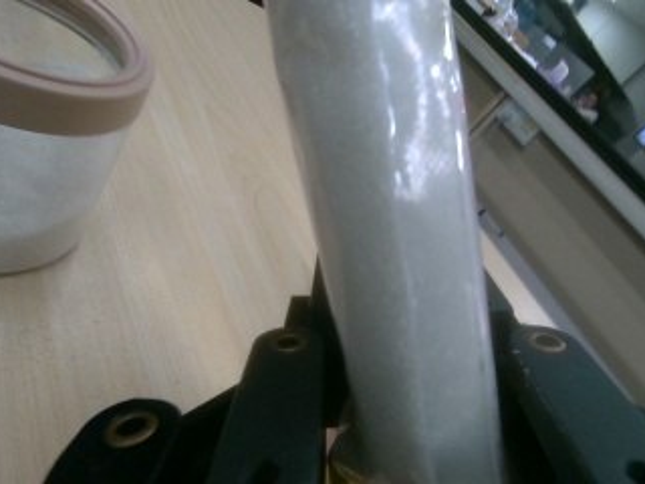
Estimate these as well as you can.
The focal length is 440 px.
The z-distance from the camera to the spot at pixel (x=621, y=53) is 105.4 inches.
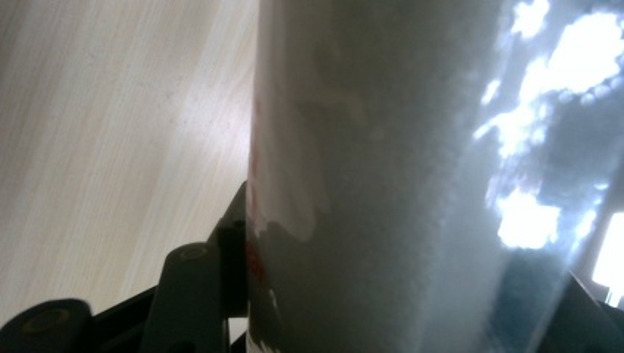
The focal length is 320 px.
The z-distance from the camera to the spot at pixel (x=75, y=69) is 5.6 inches.
